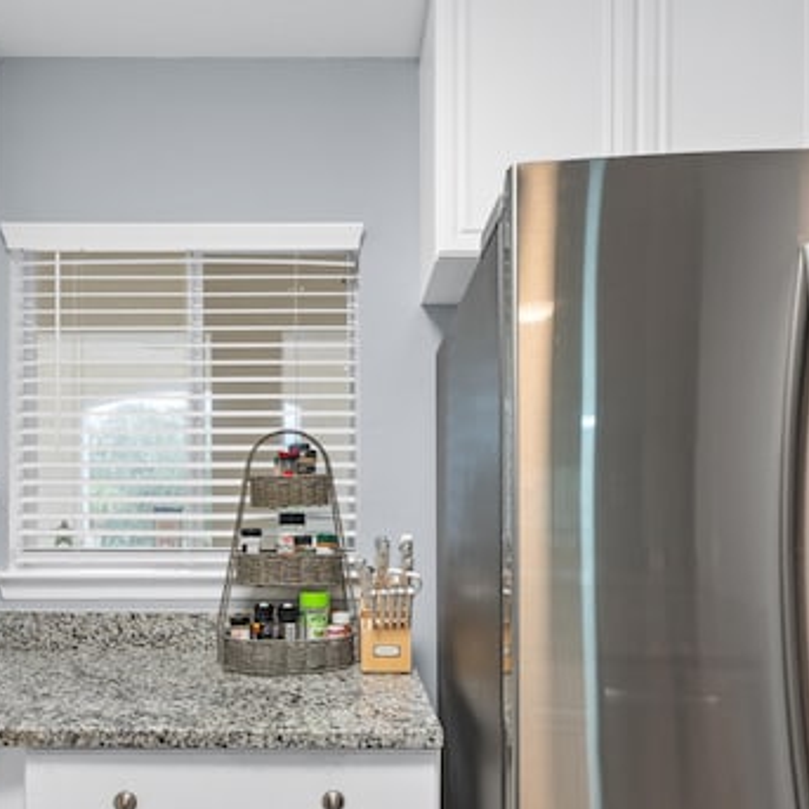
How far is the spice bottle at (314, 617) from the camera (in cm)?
189.1
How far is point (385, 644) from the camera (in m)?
1.820
